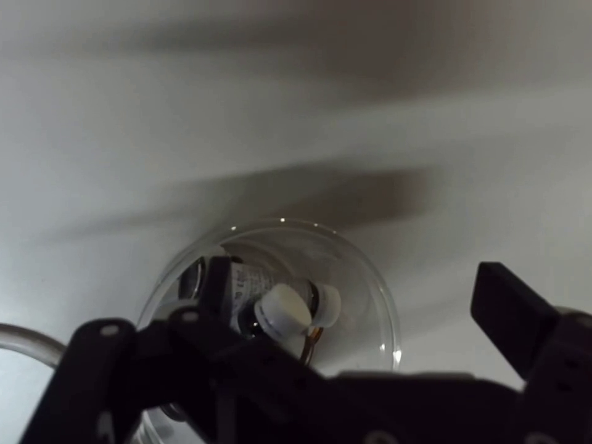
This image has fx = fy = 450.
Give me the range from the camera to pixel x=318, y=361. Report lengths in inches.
10.8
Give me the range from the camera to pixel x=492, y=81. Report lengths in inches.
12.6
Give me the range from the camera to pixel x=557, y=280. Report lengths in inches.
13.9
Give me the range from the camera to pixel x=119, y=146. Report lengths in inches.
8.8
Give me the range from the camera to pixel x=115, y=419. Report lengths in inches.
3.5
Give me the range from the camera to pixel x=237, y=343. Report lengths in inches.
3.8
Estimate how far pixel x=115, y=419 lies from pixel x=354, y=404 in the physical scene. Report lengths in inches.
1.9
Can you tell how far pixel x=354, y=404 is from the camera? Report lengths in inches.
3.0
